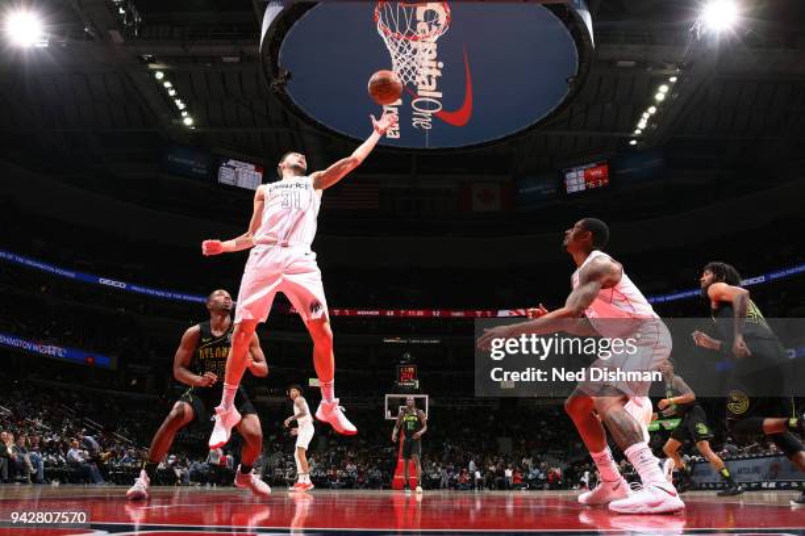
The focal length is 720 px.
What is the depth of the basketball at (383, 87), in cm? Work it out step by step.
Opposite edges: (385, 69), (385, 105)
Actual size ~ 28.9 cm
Apparent size = 105 - 69 = 36 px
Depth = focal length * actual size / apparent size = 720 * 28.9 / 36 = 578.0 cm
